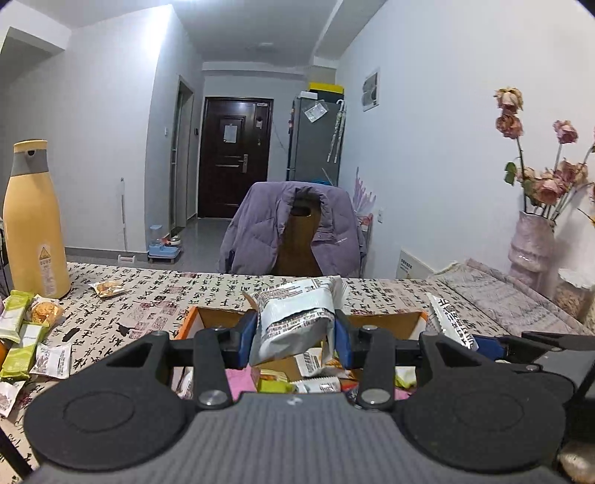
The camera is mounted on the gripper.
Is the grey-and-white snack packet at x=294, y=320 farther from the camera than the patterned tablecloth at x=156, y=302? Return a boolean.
False
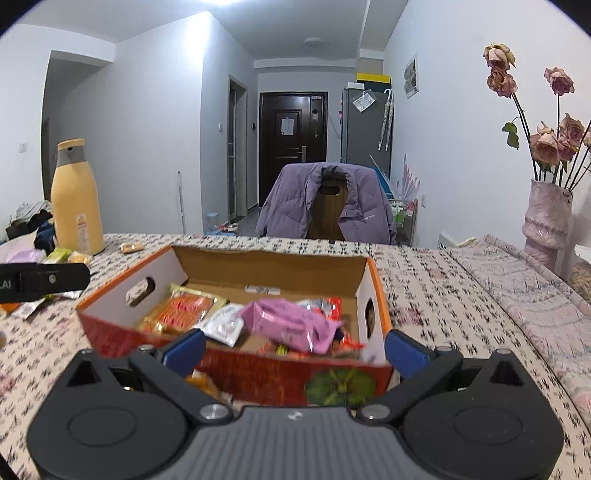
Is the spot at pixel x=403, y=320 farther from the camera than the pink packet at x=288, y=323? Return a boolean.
True
